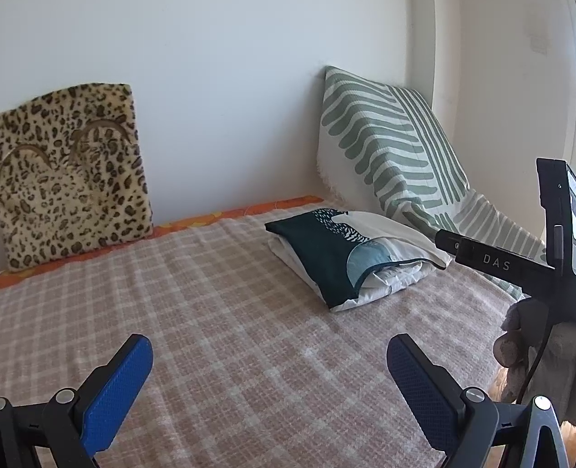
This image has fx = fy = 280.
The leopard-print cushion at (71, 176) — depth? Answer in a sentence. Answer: From the look of it, the leopard-print cushion at (71, 176) is 0.440 m from the camera.
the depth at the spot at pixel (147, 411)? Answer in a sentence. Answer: The z-distance from the camera to the spot at pixel (147, 411) is 0.214 m.
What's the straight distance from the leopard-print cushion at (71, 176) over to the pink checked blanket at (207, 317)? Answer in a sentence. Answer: The pink checked blanket at (207, 317) lies at a distance from the leopard-print cushion at (71, 176) of about 0.419 m.
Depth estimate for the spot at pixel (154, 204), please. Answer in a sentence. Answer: The spot at pixel (154, 204) lies at roughly 0.646 m from the camera.
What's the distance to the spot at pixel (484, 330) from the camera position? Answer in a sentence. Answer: The depth of the spot at pixel (484, 330) is 0.359 m.
